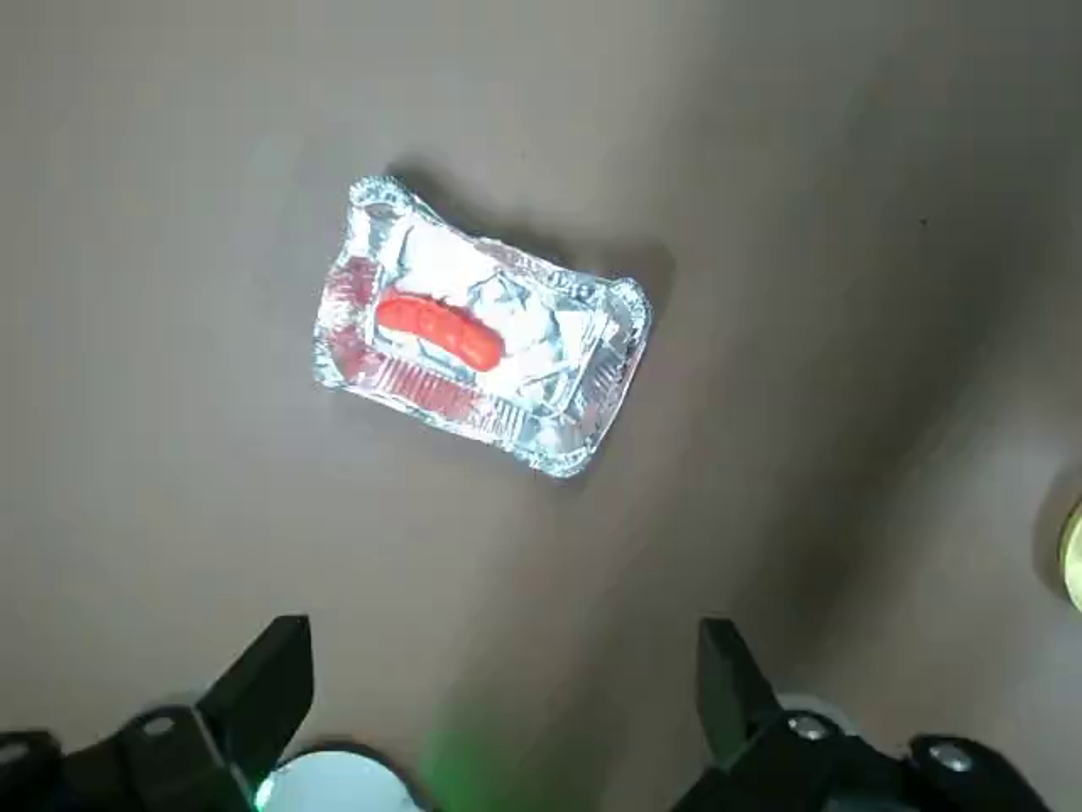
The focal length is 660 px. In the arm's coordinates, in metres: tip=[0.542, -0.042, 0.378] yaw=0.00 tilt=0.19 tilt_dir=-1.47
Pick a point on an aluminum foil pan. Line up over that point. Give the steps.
Aluminum foil pan: pixel (504, 347)
Where the gripper would land: (532, 334)
Gap right in the image ~ -0.021 m
Gap up in the image ~ -0.010 m
Image right, in the arm's axes = (cos(yaw), sin(yaw)) = (cos(0.00), sin(0.00)) = (1.000, 0.000)
Image up, in the arm's axes = (-sin(yaw), cos(yaw)) = (0.000, 1.000)
Move = gap right * image right + gap up * image up = -0.021 * (1.000, 0.000) + (-0.010) * (0.000, 1.000) = (-0.021, -0.010) m
New position = tip + move = (0.542, -0.042) + (-0.021, -0.010) = (0.521, -0.052) m
Length of the move = sqrt((-0.021)**2 + (-0.010)**2) = 0.023 m
Already lined up (within 0.02 m)? 0.023 >= 0.02, so no
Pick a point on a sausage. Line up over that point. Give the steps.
Sausage: pixel (415, 313)
Where the gripper would land: (532, 334)
Gap right in the image ~ -0.088 m
Gap up in the image ~ 0.017 m
Image right, in the arm's axes = (cos(yaw), sin(yaw)) = (cos(0.00), sin(0.00)) = (1.000, 0.000)
Image up, in the arm's axes = (-sin(yaw), cos(yaw)) = (0.000, 1.000)
Move = gap right * image right + gap up * image up = -0.088 * (1.000, 0.000) + 0.017 * (0.000, 1.000) = (-0.088, 0.017) m
New position = tip + move = (0.542, -0.042) + (-0.088, 0.017) = (0.454, -0.025) m
Length of the move = sqrt((-0.088)**2 + 0.017**2) = 0.090 m
Already lined up (within 0.02 m)? 0.090 >= 0.02, so no
